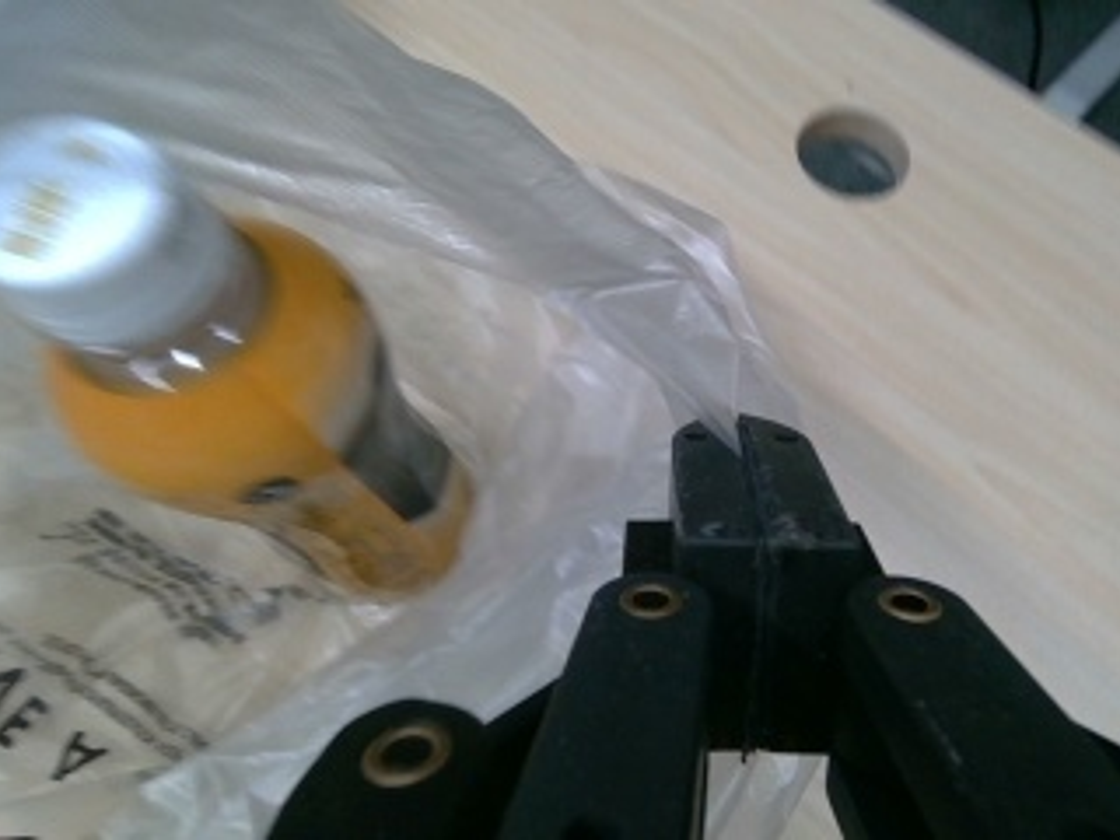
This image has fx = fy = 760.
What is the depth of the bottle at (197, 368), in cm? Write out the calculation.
Physical span ≈ 5.3 cm
Endpoints: (127, 485), (283, 228)
Apparent span = √((283 - 127)² + (485 - 228)²) = 301 px
Distance from the camera = focal length × physical span / apparent span = 760 × 5.3 / 301 = 13.4 cm
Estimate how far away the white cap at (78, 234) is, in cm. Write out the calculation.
Physical span ≈ 3.0 cm
Endpoints: (15, 313), (150, 147)
Apparent span = √((150 - 15)² + (313 - 147)²) = 214 px
Distance from the camera = focal length × physical span / apparent span = 760 × 3.0 / 214 = 10.7 cm
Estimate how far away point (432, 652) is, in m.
0.24
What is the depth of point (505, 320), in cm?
28.1
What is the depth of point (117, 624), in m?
0.23
